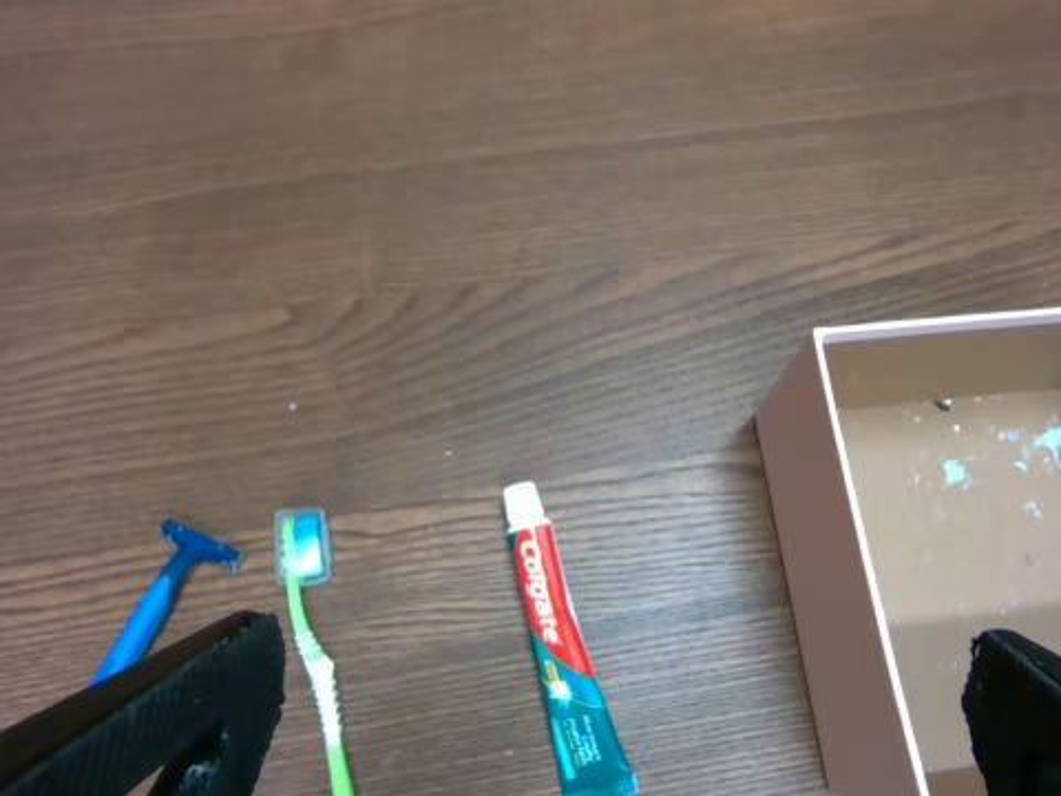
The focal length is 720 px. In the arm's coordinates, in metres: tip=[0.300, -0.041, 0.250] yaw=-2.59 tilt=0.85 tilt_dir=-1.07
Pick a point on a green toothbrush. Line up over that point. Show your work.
Green toothbrush: pixel (301, 551)
Spot straight below the gripper: (579, 683)
Gap right in the image ≈ -0.132 m
Gap up in the image ≈ 0.056 m
Image right, in the arm's axes = (cos(yaw), sin(yaw)) = (cos(-2.59), sin(-2.59)) = (-0.852, -0.524)
Image up, in the arm's axes = (-sin(yaw), cos(yaw)) = (0.524, -0.852)
Move = gap right · image right + gap up · image up = -0.132 · (-0.852, -0.524) + 0.056 · (0.524, -0.852) = (0.142, 0.021) m
Target = tip + move = (0.300, -0.041) + (0.142, 0.021) = (0.442, -0.020) m
Length of the move = √(0.142² + 0.021²) = 0.144 m
Lined up before the move (within 0.02 m)? 0.144 ≥ 0.02, so no
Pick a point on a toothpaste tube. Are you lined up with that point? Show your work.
Toothpaste tube: pixel (602, 761)
Spot straight below the gripper: (579, 683)
Gap right in the image ≈ 0.011 m
Gap up in the image ≈ -0.032 m
Image right, in the arm's axes = (cos(yaw), sin(yaw)) = (cos(-2.59), sin(-2.59)) = (-0.852, -0.524)
Image up, in the arm's axes = (-sin(yaw), cos(yaw)) = (0.524, -0.852)
Move = gap right · image right + gap up · image up = 0.011 · (-0.852, -0.524) + (-0.032) · (0.524, -0.852) = (-0.026, 0.021) m
Target = tip + move = (0.300, -0.041) + (-0.026, 0.021) = (0.274, -0.020) m
Length of the move = √((-0.026)² + 0.021²) = 0.033 m
Lined up (within 0.02 m)? 0.033 ≥ 0.02, so no
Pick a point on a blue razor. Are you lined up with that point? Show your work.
Blue razor: pixel (200, 549)
Spot straight below the gripper: (579, 683)
Gap right in the image ≈ -0.180 m
Gap up in the image ≈ 0.055 m
Image right, in the arm's axes = (cos(yaw), sin(yaw)) = (cos(-2.59), sin(-2.59)) = (-0.852, -0.524)
Image up, in the arm's axes = (-sin(yaw), cos(yaw)) = (0.524, -0.852)
Move = gap right · image right + gap up · image up = -0.180 · (-0.852, -0.524) + 0.055 · (0.524, -0.852) = (0.182, 0.047) m
Target = tip + move = (0.300, -0.041) + (0.182, 0.047) = (0.482, 0.006) m
Length of the move = √(0.182² + 0.047²) = 0.188 m
Lined up (within 0.02 m)? 0.188 ≥ 0.02, so no
